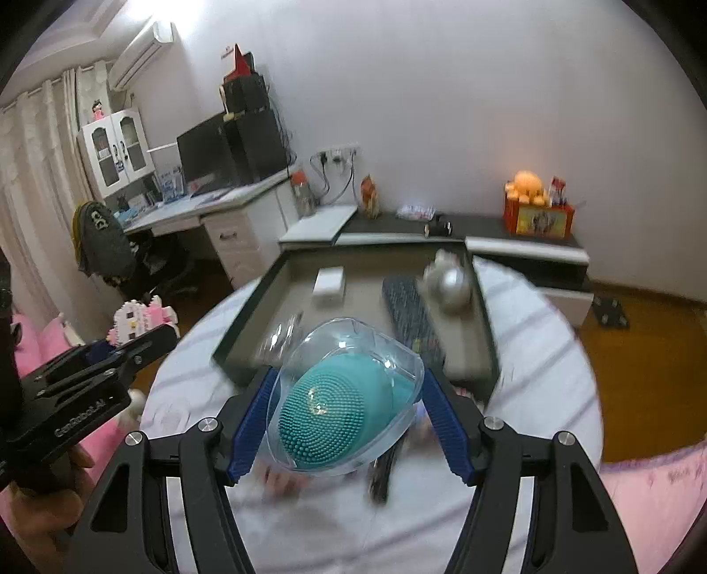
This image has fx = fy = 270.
Question: Relative to the camera, is the black remote at pixel (409,314) farther off than the white adapter at pixel (329,283)? (Y/N)
Answer: N.

Question: How far away does the point at (438,201) sit from the point where this was shot, in centimeters?
Answer: 129.3

Question: What's the distance from my viewpoint to the striped white cover at pixel (544,353), in centimeters?
Answer: 24.3

Question: At what distance from the camera does the silver ball ornament at pixel (446,281) appear, in centimeters?
Answer: 31.4

Question: Checking: how far is the white adapter at pixel (329,283) from the striped white cover at pixel (544,353), in centimeters?
Answer: 29.3

Question: Tell me the distance from the viewpoint to the teal bristled brush at pixel (340,402). I need it in centimeters.
Answer: 10.1

Question: Distance of the point at (191,346) from camera < 16 centimeters? (Y/N)
Answer: N.

